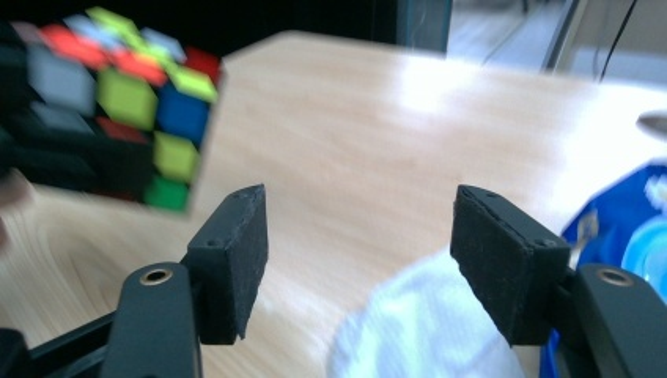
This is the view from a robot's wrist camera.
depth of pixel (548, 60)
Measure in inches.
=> 57.9 inches.
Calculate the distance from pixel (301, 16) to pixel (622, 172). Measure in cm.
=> 139.8 centimeters.
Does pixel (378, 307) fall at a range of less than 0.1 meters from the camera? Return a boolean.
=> False
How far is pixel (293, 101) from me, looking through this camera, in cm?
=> 41.1 centimeters.
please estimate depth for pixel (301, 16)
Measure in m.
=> 1.421 meters.
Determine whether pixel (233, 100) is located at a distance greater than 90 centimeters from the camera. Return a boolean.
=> False
